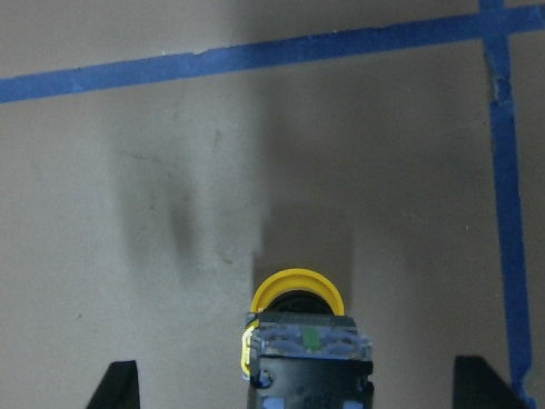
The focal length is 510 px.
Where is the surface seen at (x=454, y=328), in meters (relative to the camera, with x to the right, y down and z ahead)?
(0.076, 0.052, 0.222)

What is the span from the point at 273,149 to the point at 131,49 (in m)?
0.069

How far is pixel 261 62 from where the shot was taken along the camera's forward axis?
201mm

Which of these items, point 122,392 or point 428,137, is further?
point 428,137

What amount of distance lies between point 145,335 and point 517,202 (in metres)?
0.164

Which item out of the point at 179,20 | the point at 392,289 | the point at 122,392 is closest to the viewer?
the point at 122,392

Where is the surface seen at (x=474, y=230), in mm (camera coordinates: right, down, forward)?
(83, 11, 215)

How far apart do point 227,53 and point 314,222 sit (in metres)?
0.077

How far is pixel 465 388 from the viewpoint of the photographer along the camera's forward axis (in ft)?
0.465

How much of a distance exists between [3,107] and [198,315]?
0.116m

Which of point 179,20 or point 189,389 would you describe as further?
point 189,389

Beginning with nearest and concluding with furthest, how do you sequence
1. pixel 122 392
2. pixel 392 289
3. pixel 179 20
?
pixel 122 392 < pixel 179 20 < pixel 392 289

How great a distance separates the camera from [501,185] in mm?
212

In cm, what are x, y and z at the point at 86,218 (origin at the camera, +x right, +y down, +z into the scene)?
(-7.7, 0.6, 21.0)

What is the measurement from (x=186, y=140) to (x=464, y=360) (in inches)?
4.99

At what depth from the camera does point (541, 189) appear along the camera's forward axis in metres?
0.213

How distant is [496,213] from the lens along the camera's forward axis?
0.702 ft

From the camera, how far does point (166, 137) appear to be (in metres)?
0.205

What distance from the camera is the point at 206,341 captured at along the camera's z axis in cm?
22.0

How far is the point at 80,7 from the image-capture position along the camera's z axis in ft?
0.643

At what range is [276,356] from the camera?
0.130m

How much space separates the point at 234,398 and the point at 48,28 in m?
0.171
